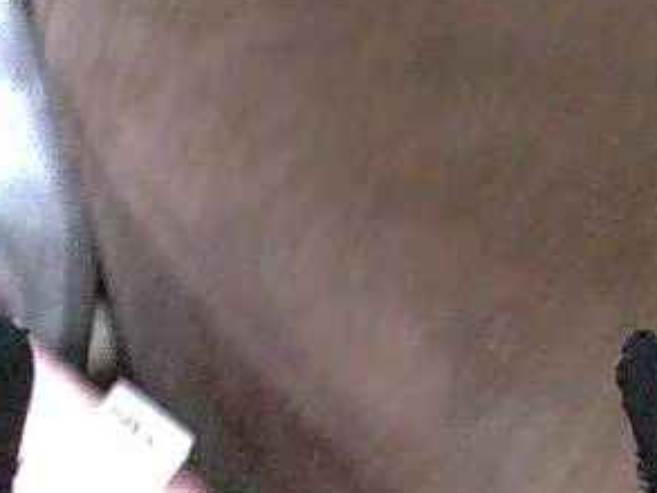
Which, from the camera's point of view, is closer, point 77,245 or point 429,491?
point 429,491

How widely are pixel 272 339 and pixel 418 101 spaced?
81mm

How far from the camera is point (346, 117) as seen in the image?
26.9cm

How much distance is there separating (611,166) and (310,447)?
11.0 centimetres

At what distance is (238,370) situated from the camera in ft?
0.865

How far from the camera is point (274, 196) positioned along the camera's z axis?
0.262m

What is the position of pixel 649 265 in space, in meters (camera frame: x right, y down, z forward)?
(0.079, 0.005, 0.231)

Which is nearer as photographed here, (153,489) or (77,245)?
(153,489)

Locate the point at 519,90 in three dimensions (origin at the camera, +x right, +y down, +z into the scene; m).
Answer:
(0.054, -0.044, 0.267)

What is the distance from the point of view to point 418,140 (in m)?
0.260

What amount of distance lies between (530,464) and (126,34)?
0.669 ft

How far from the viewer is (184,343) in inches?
11.29

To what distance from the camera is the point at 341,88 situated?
0.275 meters

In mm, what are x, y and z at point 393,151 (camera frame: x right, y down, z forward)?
(18, -26, 259)

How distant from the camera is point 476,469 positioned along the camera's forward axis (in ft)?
0.707

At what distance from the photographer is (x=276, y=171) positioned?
10.44 inches

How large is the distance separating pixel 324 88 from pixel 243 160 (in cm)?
3.3

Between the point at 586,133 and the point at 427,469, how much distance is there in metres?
0.103

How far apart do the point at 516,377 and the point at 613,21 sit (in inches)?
4.97

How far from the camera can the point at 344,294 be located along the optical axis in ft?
0.790

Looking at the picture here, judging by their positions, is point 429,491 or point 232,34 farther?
point 232,34
